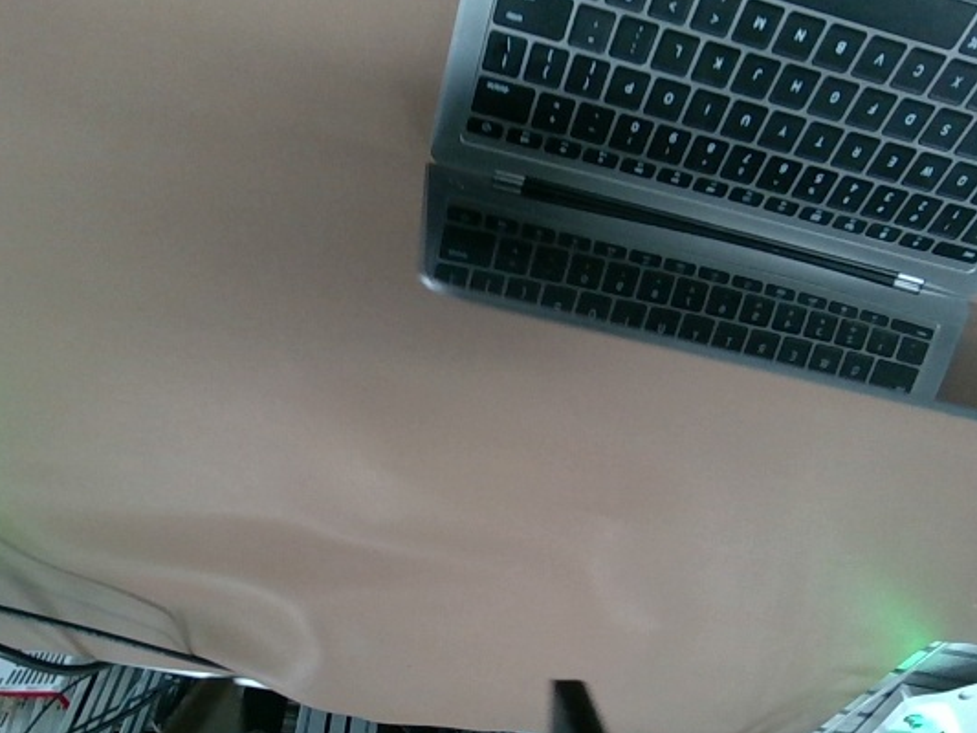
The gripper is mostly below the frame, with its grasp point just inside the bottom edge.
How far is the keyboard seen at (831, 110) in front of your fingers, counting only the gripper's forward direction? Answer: 17 cm
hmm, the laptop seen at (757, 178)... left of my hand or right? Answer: right
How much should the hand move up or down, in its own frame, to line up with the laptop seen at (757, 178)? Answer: up: 17 cm
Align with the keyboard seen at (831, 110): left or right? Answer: right
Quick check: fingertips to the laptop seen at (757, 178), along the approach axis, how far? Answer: 19 cm
